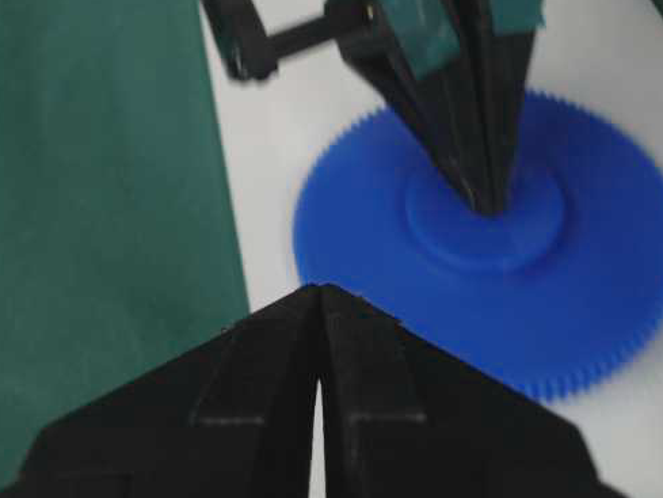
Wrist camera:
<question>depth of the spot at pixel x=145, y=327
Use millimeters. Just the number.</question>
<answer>387</answer>
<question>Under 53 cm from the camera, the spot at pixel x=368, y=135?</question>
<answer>Yes</answer>
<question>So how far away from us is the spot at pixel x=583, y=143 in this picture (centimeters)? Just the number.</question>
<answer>38.2</answer>
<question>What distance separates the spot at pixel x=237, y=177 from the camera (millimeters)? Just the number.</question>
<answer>411</answer>
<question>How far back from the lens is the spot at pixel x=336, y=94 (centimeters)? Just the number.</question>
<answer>43.1</answer>
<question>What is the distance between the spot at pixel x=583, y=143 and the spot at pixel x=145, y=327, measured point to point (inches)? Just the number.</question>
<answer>8.1</answer>
